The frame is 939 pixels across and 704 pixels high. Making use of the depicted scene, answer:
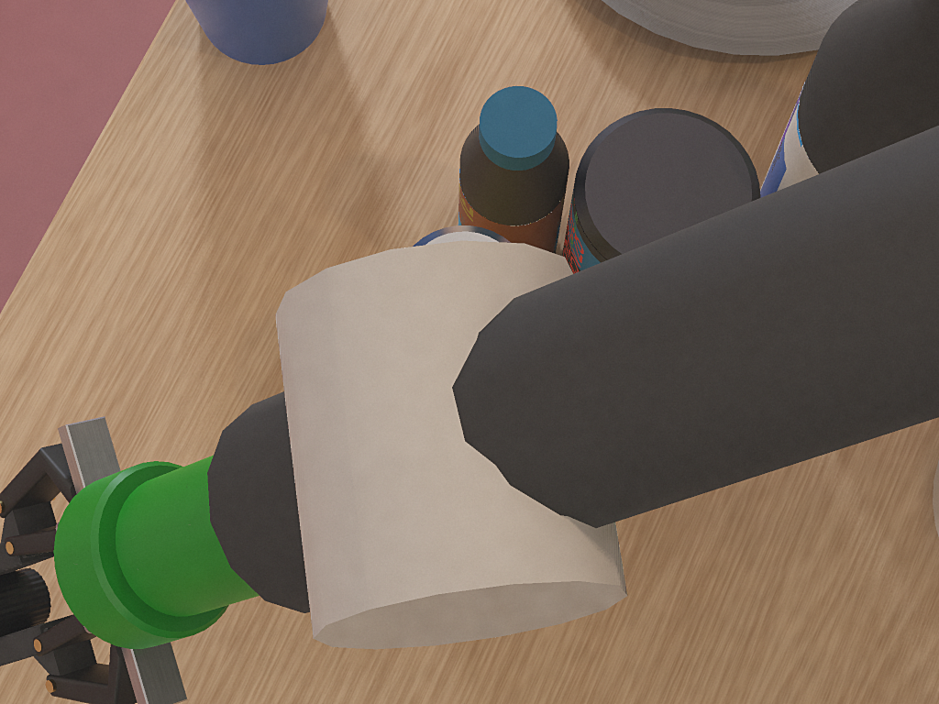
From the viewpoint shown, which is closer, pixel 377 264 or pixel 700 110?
pixel 377 264

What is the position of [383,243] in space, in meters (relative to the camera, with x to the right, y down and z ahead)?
(-0.039, -0.049, 0.884)

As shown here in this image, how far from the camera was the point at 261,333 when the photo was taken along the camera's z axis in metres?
0.87

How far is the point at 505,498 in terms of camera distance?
0.51m

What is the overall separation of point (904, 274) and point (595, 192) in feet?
1.09

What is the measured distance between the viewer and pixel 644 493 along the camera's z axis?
1.664 feet

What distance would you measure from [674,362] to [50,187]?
4.520 ft

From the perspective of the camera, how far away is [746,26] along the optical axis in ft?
2.96

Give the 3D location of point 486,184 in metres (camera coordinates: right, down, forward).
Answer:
(0.007, -0.066, 0.781)

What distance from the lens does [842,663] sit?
831 millimetres

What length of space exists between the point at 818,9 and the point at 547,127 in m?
0.21

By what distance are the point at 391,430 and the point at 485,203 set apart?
28.4 centimetres

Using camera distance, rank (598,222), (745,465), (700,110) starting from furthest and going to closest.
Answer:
(700,110)
(598,222)
(745,465)

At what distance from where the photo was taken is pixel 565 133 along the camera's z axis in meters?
0.90

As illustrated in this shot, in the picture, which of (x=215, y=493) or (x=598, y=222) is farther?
(x=598, y=222)

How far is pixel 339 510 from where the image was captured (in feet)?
1.72

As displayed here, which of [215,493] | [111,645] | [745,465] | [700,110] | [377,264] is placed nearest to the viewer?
[745,465]

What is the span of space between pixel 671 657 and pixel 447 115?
0.874 ft

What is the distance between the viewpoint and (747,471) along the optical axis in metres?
0.50

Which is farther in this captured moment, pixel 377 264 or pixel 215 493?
pixel 215 493

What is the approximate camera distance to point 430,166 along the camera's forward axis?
895 mm

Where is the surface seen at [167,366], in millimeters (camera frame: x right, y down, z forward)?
(-133, 6, 866)

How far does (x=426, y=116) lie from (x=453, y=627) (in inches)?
15.47
